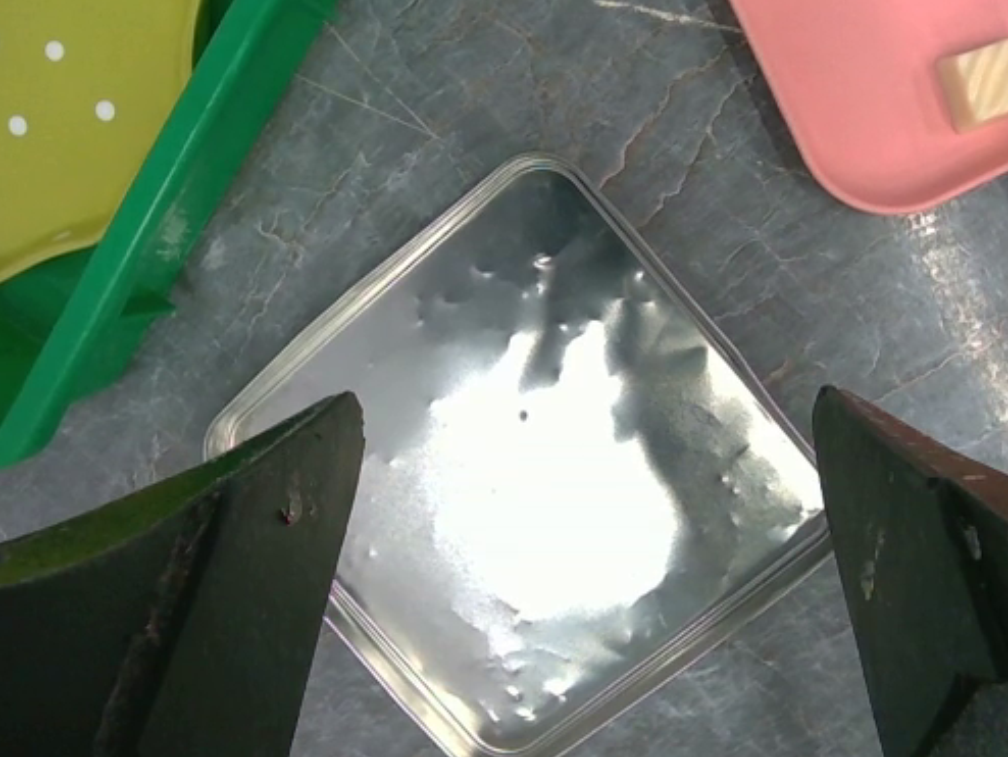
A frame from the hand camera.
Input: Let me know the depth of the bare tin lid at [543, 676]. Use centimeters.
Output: 31.5 cm
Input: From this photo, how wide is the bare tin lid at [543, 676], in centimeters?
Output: 19.2 cm
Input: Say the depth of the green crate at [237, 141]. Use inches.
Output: 10.9 in
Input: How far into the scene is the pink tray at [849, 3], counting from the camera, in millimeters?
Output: 276 mm
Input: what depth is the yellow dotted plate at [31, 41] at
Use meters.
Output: 0.290 m
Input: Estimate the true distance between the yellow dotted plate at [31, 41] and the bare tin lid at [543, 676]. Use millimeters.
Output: 307 mm
